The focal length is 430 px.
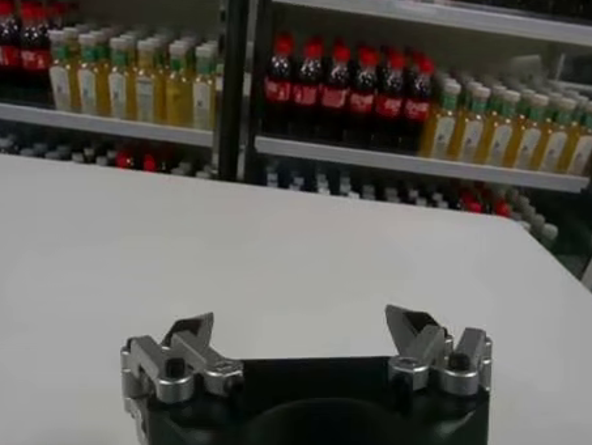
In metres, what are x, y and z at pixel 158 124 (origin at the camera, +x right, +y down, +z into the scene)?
(-0.354, -0.250, 1.098)

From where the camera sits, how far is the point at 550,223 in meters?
1.24

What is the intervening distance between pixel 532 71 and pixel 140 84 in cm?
117.5

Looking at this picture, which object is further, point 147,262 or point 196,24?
point 196,24

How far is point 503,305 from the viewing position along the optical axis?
44.1cm

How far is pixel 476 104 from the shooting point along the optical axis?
1.06 m

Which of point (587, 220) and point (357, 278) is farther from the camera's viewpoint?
point (587, 220)

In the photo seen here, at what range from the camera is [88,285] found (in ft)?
1.25

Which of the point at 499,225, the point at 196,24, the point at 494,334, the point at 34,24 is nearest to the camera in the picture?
the point at 494,334

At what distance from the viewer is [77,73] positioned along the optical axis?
1063mm

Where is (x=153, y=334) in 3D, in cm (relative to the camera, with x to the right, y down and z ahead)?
(-11.3, 8.9, 33.9)

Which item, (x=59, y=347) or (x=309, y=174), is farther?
(x=309, y=174)

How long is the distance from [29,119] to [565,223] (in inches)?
58.00

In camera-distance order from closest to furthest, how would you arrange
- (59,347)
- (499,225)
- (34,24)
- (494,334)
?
(59,347)
(494,334)
(499,225)
(34,24)

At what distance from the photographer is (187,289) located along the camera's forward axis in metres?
0.40

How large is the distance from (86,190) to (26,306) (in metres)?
0.24

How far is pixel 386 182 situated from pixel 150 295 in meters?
1.07

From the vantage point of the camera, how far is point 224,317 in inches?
14.56

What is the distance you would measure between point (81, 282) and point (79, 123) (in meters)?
0.84

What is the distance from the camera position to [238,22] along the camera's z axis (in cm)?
90.0

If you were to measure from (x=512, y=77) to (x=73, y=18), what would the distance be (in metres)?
1.26

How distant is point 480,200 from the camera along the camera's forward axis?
1.23 metres

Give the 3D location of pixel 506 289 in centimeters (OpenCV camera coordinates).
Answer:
(23.0, 7.3, 46.7)
